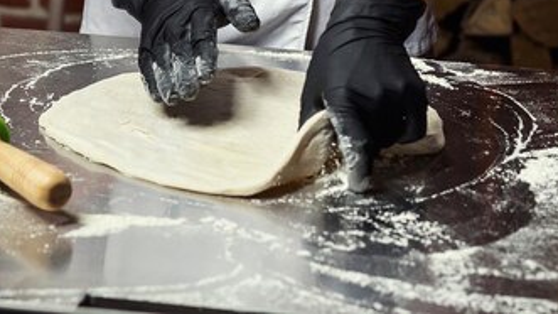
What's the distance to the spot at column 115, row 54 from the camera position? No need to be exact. 82 in
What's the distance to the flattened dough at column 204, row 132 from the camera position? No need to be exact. 74 in
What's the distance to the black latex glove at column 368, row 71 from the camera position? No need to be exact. 71 in
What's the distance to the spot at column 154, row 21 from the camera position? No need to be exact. 76 in
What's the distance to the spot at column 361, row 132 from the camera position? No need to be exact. 69 in
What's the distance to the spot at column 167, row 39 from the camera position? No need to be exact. 75 in
